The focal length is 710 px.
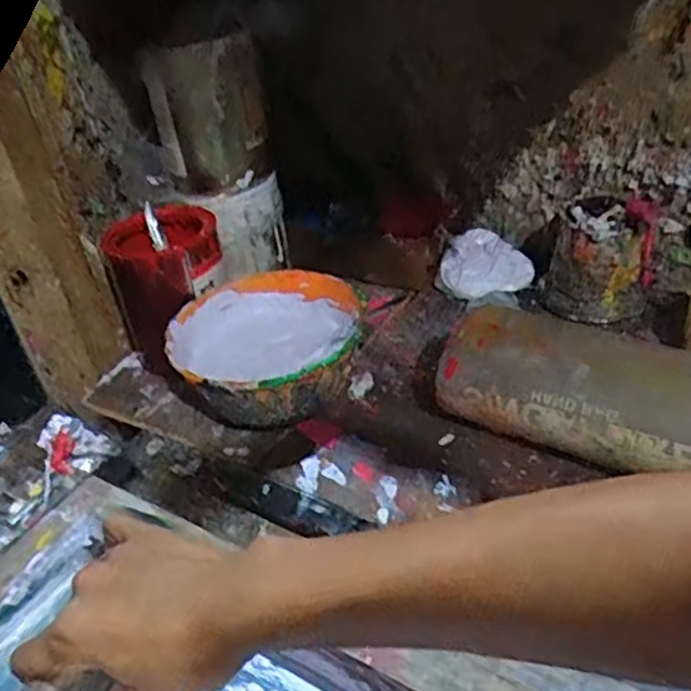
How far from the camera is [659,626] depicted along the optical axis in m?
0.267

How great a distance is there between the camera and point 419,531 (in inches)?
12.09

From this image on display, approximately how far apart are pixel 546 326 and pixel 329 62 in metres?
0.387

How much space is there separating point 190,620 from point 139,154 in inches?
19.88

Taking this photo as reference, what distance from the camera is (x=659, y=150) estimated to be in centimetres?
65.2

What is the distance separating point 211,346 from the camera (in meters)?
0.641

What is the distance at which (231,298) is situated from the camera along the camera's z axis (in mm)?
662

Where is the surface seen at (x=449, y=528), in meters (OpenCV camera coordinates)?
(0.045, 0.078, 0.303)

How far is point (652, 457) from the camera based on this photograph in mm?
498

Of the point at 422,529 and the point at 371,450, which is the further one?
the point at 371,450

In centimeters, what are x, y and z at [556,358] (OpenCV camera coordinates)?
(16.2, 1.0, 54.0)

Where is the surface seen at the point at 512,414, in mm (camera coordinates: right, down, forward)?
(129, 54, 547)

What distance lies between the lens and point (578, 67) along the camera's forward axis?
0.625 m

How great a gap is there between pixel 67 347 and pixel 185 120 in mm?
298

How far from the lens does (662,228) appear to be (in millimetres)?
700

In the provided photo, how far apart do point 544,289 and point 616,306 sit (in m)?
0.071

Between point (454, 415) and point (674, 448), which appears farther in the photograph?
point (454, 415)

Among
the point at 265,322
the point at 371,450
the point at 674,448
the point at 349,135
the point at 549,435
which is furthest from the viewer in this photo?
the point at 349,135

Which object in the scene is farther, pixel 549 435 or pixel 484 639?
pixel 549 435

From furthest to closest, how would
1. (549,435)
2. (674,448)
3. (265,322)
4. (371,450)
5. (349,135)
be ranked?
(349,135)
(265,322)
(371,450)
(549,435)
(674,448)

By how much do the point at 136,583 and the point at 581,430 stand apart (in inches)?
13.19

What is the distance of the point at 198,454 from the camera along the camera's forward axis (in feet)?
1.991

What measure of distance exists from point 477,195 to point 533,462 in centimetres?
33.1
